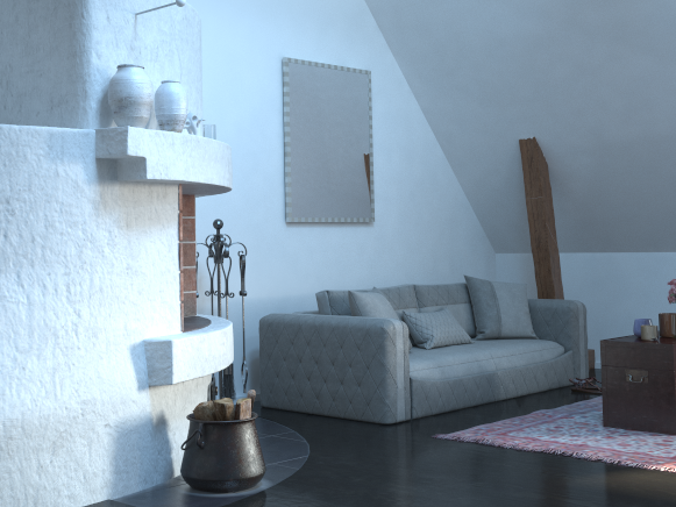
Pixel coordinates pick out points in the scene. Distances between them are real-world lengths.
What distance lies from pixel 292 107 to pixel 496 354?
2.23 metres

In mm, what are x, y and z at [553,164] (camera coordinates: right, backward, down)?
(1696, -8307, -710)

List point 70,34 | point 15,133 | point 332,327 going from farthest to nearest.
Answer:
1. point 332,327
2. point 70,34
3. point 15,133

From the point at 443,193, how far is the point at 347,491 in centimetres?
461

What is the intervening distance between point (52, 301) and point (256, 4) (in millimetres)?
3551

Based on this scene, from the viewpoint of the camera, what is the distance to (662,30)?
6.99m

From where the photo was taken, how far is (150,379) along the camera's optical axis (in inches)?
183

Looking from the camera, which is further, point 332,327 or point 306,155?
point 306,155

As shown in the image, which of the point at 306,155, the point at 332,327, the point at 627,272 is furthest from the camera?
the point at 627,272

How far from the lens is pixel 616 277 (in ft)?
28.4

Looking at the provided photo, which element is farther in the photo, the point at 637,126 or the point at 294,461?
the point at 637,126

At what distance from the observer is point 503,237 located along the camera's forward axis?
362 inches

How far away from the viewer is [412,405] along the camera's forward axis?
6350mm

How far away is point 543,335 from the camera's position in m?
7.92

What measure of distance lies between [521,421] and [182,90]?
9.66ft

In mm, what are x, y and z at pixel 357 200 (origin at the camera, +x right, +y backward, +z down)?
(149, -7922, -407)

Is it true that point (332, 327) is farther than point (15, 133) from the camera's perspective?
Yes

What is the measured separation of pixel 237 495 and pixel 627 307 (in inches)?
196

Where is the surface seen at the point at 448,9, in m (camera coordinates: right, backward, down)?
(0.83, -7.73, -1.83)

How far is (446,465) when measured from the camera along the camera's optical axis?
5.07 m

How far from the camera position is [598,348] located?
877 cm

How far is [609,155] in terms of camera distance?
7967 millimetres

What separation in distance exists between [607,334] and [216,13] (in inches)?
165
